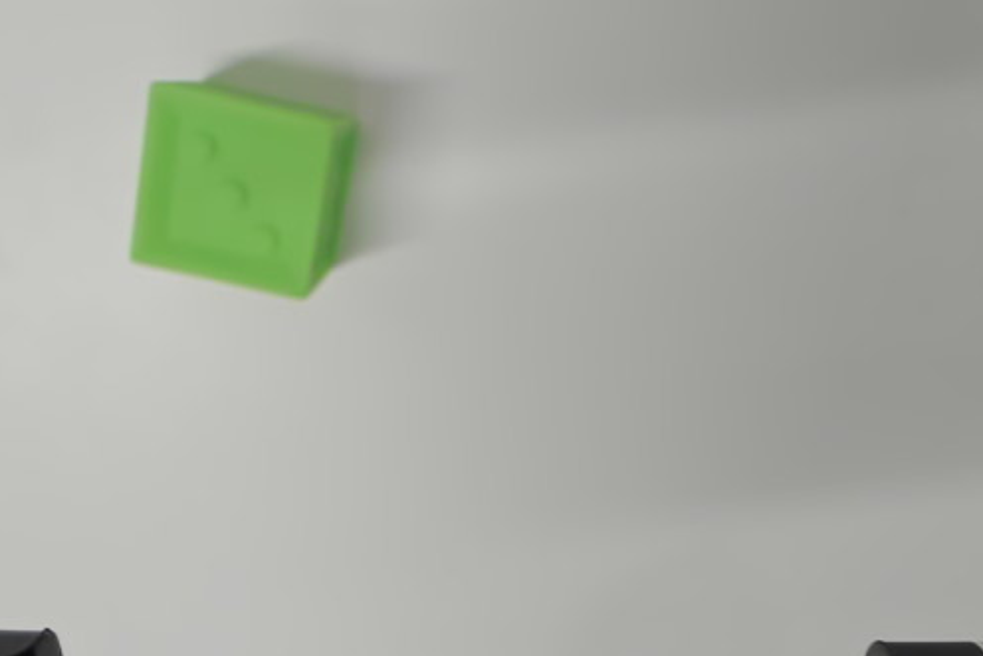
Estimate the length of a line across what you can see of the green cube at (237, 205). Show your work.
Physical size ≈ 5.5 cm
Endpoints: (221, 278), (261, 98)
Size in pixels = √((261 - 221)² + (278 - 98)²) = 184 px
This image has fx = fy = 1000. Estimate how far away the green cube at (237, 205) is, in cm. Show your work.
Distance = focal length · physical size / size in pixels = 1000 · 5.5 / 184 = 29.9 cm
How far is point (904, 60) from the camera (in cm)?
33.6
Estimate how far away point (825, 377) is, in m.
0.37
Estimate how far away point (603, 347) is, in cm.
36.6
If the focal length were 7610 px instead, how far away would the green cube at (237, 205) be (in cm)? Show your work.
Distance = focal length · physical size / size in pixels = 7610 · 5.5 / 184 = 227.5 cm
